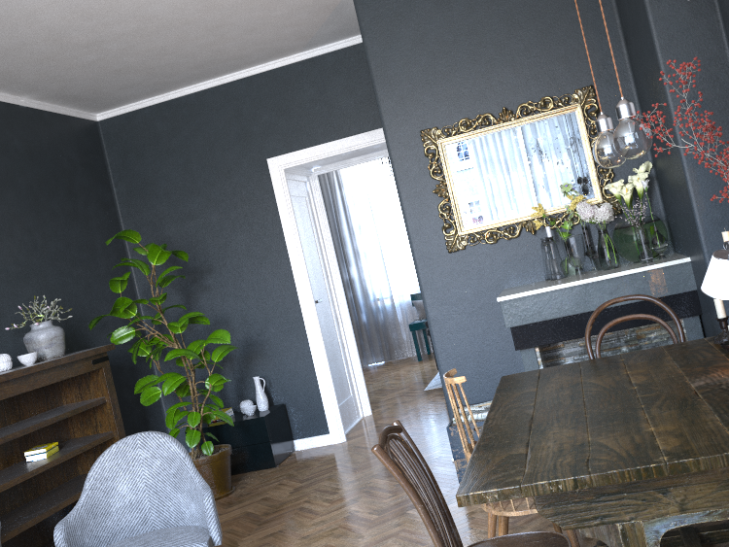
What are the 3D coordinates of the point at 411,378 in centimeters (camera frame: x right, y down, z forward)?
(50, 113, 928)

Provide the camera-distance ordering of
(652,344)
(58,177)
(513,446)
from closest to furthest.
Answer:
(513,446) < (652,344) < (58,177)

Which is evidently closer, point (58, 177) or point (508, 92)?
point (508, 92)

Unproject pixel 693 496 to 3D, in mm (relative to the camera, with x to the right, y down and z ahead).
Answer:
(791, 537, 2102)

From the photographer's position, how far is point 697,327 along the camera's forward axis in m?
4.49

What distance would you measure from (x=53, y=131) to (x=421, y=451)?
3554 millimetres

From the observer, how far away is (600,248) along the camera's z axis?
4804 mm

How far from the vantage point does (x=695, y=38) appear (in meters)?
3.90

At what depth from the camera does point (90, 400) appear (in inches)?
217

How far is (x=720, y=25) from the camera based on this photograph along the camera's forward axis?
3.87 meters

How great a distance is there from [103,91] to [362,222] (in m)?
5.34

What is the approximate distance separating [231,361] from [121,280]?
1354mm

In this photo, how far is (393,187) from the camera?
11.1 metres

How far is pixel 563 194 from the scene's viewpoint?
16.8 feet

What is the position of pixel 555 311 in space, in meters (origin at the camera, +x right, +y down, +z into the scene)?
(1.01, 0.20, 4.59)

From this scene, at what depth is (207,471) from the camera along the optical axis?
5678mm

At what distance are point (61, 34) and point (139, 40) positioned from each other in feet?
1.83

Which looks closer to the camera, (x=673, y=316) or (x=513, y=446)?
(x=513, y=446)

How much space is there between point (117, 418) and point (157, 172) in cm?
223

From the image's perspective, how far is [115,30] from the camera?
5.08 meters

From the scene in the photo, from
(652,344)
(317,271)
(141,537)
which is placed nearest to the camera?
(141,537)

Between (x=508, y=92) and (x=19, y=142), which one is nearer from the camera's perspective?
(x=508, y=92)

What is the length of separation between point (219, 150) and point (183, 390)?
199 centimetres
